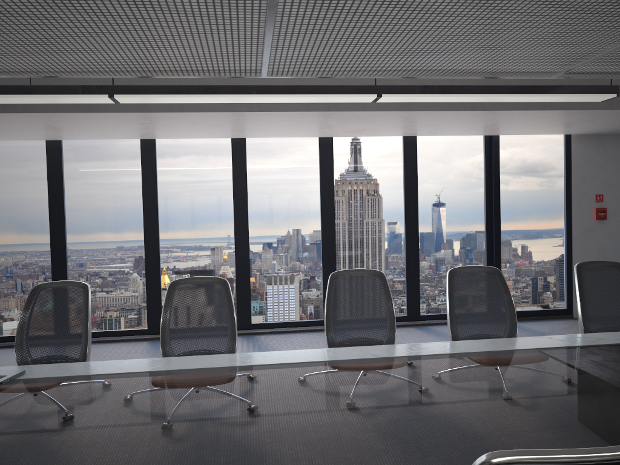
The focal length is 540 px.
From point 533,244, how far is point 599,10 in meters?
5.85

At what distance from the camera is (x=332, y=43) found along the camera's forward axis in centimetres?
237

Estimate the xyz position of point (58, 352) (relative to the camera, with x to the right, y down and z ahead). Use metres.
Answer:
(-1.58, 0.76, 3.38)

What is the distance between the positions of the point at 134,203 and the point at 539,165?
5477mm

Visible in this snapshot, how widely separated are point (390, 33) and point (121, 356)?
16.7 feet

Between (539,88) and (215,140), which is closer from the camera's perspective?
(539,88)

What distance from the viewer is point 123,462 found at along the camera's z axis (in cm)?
181

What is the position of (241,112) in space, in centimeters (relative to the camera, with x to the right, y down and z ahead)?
(-65, -114, 511)

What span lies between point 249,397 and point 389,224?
5110 mm

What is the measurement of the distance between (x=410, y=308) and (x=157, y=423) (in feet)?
18.2

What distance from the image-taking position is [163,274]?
695 centimetres

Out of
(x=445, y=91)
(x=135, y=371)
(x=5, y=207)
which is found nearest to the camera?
(x=135, y=371)

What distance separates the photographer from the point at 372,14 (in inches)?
80.1

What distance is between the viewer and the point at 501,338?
132 inches

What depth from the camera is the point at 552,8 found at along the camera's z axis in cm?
202

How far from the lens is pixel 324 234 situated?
23.5 ft

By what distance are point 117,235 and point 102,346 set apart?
4.56 feet

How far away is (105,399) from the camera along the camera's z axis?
2.44m

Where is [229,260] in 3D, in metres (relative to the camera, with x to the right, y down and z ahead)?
(-1.06, 0.37, 7.04)

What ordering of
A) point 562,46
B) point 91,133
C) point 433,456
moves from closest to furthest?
1. point 433,456
2. point 562,46
3. point 91,133

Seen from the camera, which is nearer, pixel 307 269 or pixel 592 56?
pixel 592 56

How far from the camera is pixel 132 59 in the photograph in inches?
99.5

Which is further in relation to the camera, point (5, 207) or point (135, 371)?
point (5, 207)
